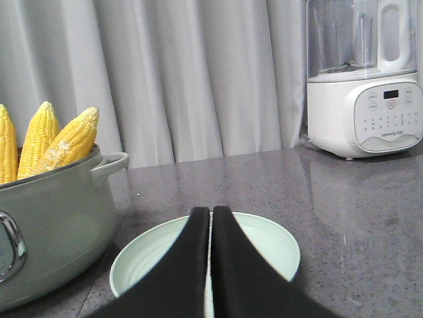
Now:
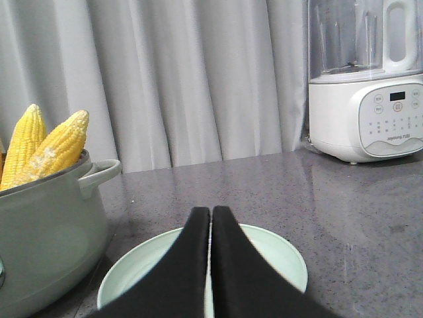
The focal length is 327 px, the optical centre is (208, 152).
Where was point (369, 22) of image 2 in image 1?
[364, 23]
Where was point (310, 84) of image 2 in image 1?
[308, 83]
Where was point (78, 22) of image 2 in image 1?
[86, 24]
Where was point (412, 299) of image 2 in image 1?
[396, 278]
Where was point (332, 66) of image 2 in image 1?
[329, 66]
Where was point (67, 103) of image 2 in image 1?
[74, 101]
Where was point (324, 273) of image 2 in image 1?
[316, 256]
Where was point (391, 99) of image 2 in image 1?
[385, 97]
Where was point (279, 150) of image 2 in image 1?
[279, 147]
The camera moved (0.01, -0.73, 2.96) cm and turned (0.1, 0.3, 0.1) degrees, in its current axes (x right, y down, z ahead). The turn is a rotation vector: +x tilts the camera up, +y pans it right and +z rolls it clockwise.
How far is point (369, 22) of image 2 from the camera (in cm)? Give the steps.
In image 1: (364, 23)
Lens distortion: small
With the camera's turn undone = (364, 23) rotated by (-0.1, -0.3, -0.1) degrees = (362, 24)
Parallax in x = 362 − 369 = -7 px, too small to triangulate
Estimated depth ≈ 64.6 cm
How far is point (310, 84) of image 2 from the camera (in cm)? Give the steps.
In image 1: (308, 83)
Lens distortion: small
With the camera's turn undone = (308, 83) rotated by (-0.1, -0.3, -0.1) degrees = (306, 84)
Parallax in x = 306 − 310 = -4 px, too small to triangulate
Estimated depth ≈ 72.4 cm
